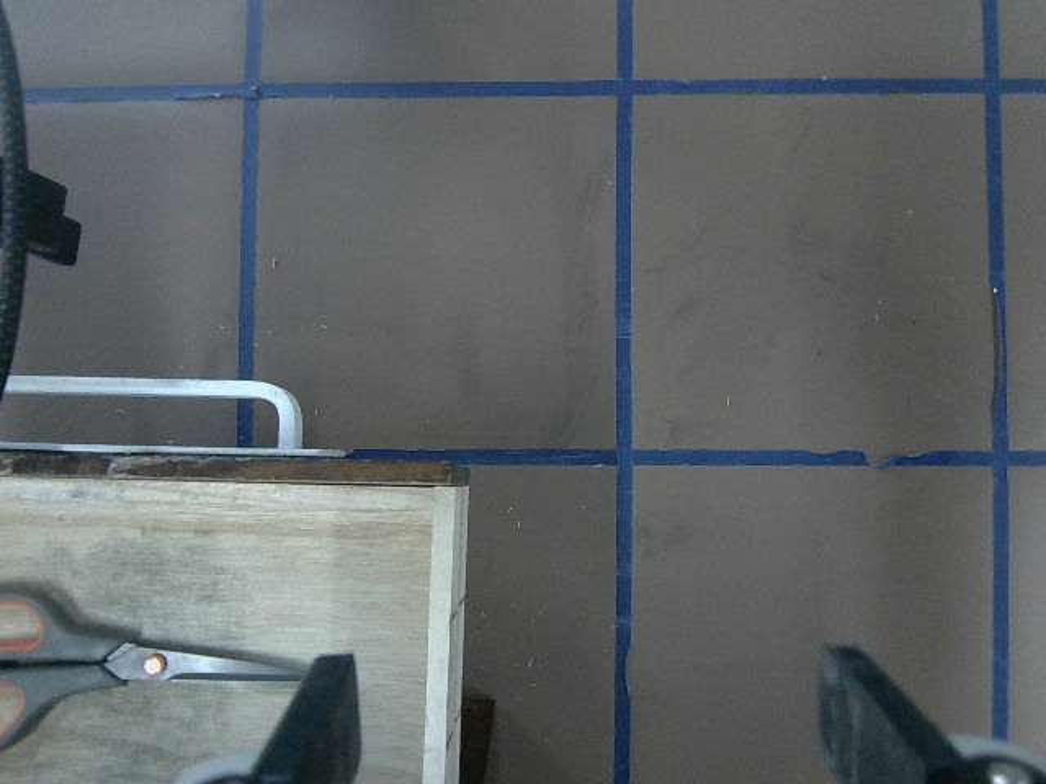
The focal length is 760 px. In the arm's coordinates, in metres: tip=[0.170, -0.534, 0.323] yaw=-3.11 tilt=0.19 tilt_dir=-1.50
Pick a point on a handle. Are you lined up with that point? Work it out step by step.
Handle: at (30, 690)
Where the gripper would land: (556, 529)
Gap right in the image ~ -0.249 m
Gap up in the image ~ -0.057 m
Image right, in the arm's axes = (cos(yaw), sin(yaw)) = (cos(-3.11), sin(-3.11)) = (-1.000, -0.032)
Image up, in the arm's axes = (-sin(yaw), cos(yaw)) = (0.032, -1.000)
Move = gap right * image right + gap up * image up = -0.249 * (-1.000, -0.032) + (-0.057) * (0.032, -1.000) = (0.247, 0.065) m
New position = tip + move = (0.170, -0.534) + (0.247, 0.065) = (0.417, -0.469) m
Length of the move = sqrt(0.247**2 + 0.065**2) = 0.255 m
Lined up (within 0.02 m)? 0.255 >= 0.02, so no
